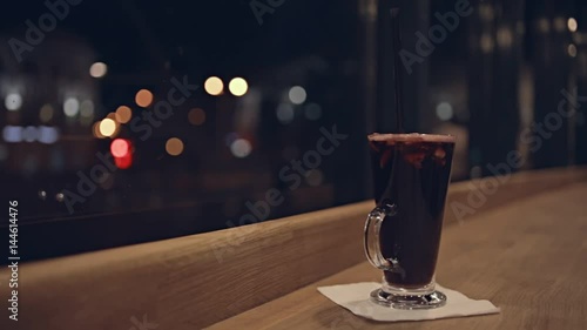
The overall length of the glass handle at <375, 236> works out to 5.0 cm.
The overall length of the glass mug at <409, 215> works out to 14.8 cm.
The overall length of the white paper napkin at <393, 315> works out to 15.3 cm.
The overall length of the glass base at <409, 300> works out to 6.3 cm.
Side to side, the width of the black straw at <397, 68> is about 0.6 cm.
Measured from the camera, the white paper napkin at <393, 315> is 80.3 cm away.
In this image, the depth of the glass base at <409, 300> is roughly 83.3 cm.
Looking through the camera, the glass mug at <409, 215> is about 83.3 cm away.
